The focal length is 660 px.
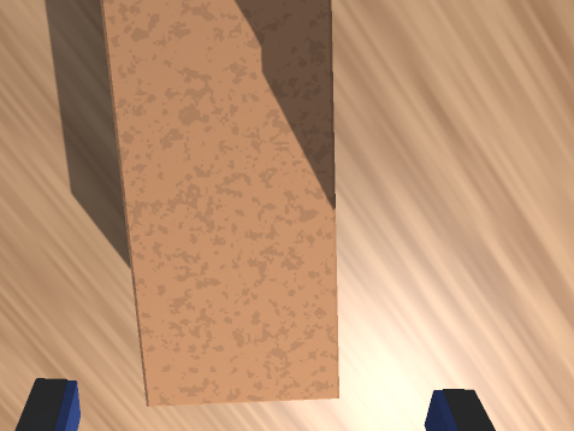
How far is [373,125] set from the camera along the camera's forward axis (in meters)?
0.21

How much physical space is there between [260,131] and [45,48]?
0.276 ft

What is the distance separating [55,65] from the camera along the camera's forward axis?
19.2cm

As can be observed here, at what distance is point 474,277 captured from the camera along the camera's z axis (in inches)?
8.85

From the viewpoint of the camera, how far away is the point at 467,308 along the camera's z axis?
22.8cm

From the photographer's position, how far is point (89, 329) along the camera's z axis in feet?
0.72

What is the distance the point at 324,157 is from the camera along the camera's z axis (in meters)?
0.15

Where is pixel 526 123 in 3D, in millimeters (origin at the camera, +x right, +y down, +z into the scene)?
(72, -28, 210)

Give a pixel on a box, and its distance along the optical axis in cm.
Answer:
[228, 178], 15.2 cm

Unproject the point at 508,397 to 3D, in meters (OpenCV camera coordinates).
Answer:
(0.075, 0.063, 0.240)

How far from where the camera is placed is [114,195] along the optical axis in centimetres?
20.6

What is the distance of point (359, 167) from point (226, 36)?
8.0 centimetres

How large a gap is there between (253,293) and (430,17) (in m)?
0.10

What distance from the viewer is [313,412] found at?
236 millimetres
